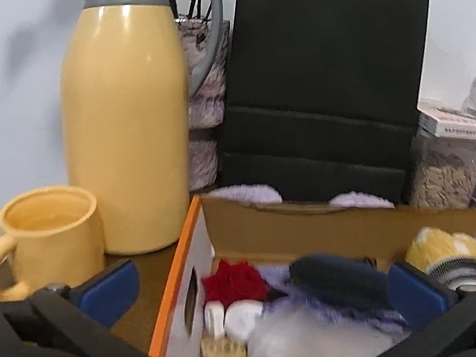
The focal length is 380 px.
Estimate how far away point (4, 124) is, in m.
0.628
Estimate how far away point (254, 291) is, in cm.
29.1
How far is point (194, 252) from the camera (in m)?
0.302
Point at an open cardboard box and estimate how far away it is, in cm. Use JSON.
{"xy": [181, 255], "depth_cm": 26.3}
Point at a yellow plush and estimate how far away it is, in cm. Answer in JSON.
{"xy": [444, 245], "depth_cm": 30.8}
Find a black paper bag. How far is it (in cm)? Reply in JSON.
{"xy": [325, 70], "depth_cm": 47.2}
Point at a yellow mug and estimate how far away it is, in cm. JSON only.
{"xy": [48, 240], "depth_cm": 26.4}
